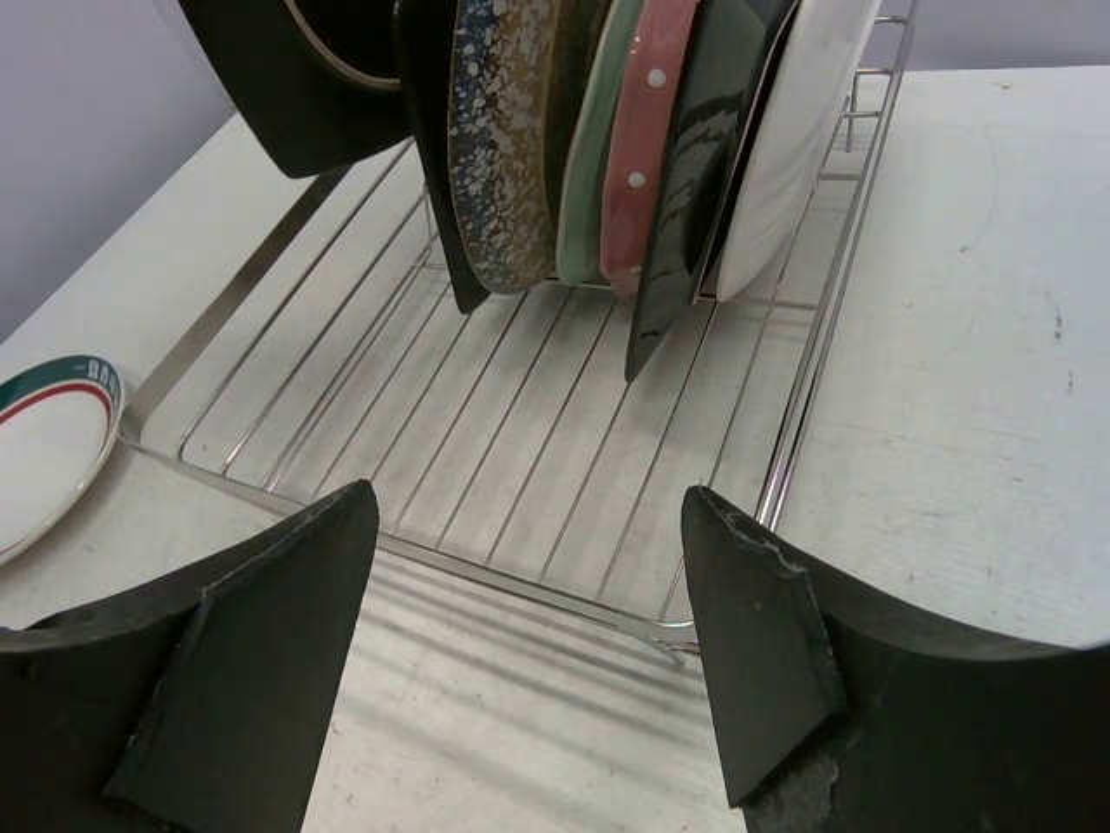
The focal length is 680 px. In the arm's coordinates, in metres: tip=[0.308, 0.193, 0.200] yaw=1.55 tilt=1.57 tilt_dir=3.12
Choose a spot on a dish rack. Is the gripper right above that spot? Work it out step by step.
Dish rack: pixel (529, 476)
Going straight down, the gripper lands at: (666, 727)
Gap right in the picture ≈ -0.062 m
Gap up in the picture ≈ 0.137 m
Picture right, in the arm's axes = (cos(yaw), sin(yaw)) = (cos(1.55), sin(1.55)) = (0.021, 1.000)
Picture up, in the arm's axes = (-sin(yaw), cos(yaw)) = (-1.000, 0.021)
Move = gap right × picture right + gap up × picture up = -0.062 × (0.021, 1.000) + 0.137 × (-1.000, 0.021) = (-0.138, -0.059) m
Goal = tip + move = (0.308, 0.193) + (-0.138, -0.059) = (0.170, 0.134) m
Distance to move = √((-0.138)² + (-0.059)²) = 0.150 m
Lined up (within 0.02 m)? 0.150 ≥ 0.02, so no
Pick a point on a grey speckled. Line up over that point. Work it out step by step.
Grey speckled: pixel (503, 35)
Going straight down, the gripper lands at: (666, 727)
Gap right in the picture ≈ -0.005 m
Gap up in the picture ≈ 0.176 m
Picture right, in the arm's axes = (cos(yaw), sin(yaw)) = (cos(1.55), sin(1.55)) = (0.021, 1.000)
Picture up, in the arm's axes = (-sin(yaw), cos(yaw)) = (-1.000, 0.021)
Move = gap right × picture right + gap up × picture up = -0.005 × (0.021, 1.000) + 0.176 × (-1.000, 0.021) = (-0.176, -0.001) m
Goal = tip + move = (0.308, 0.193) + (-0.176, -0.001) = (0.132, 0.192) m
Distance to move = √((-0.176)² + (-0.001)²) = 0.176 m
Lined up to begin with (within 0.02 m)? 0.176 ≥ 0.02, so no
